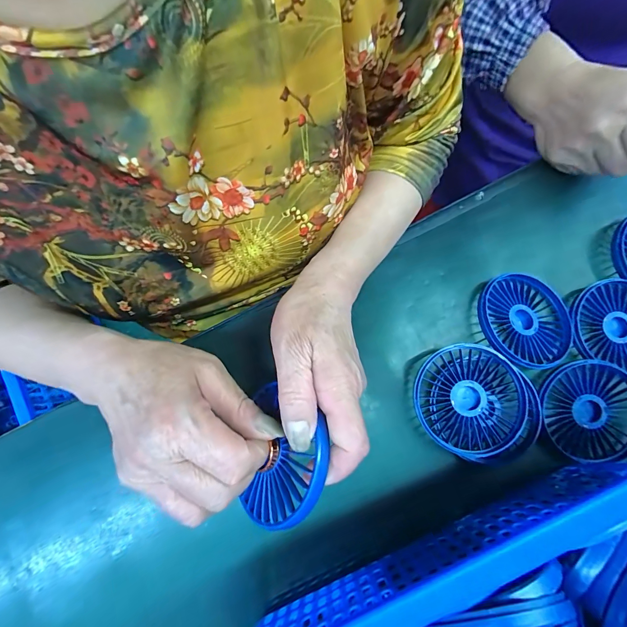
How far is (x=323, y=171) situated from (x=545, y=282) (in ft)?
0.814

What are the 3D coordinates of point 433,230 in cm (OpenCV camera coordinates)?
(12.1, -8.4, 32.5)

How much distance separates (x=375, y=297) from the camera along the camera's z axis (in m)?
0.304

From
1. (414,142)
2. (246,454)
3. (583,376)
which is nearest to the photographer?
(246,454)

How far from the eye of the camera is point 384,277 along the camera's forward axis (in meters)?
0.308

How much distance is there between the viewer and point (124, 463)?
171mm

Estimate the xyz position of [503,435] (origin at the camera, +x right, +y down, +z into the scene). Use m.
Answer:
(0.155, 0.100, 0.263)

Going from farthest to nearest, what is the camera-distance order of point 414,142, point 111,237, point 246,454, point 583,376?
point 583,376
point 414,142
point 111,237
point 246,454

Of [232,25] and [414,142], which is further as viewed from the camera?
[414,142]

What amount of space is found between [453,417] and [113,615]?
30.6 cm

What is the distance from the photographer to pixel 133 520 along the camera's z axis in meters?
0.257

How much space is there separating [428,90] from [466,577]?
317mm

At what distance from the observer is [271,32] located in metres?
0.139

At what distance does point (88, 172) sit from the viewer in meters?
0.163

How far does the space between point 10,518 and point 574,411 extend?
47.6cm

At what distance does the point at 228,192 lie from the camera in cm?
19.1

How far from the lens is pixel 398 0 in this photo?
0.160m

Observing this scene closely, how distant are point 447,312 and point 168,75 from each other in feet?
0.893

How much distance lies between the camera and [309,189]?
0.679ft

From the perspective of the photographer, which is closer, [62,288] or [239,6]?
[239,6]

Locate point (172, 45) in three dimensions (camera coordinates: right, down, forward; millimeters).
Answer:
(-59, -112, 134)

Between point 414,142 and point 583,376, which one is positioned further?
point 583,376

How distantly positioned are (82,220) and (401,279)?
0.821 feet
